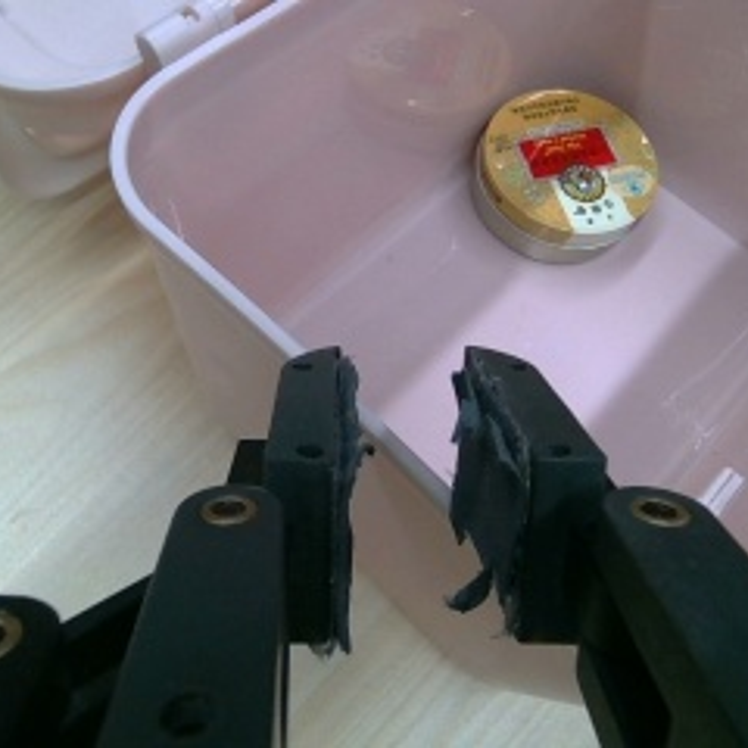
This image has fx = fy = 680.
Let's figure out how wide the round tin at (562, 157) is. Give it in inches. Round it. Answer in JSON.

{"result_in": 3}

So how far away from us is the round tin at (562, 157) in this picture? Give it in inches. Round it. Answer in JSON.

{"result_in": 10}

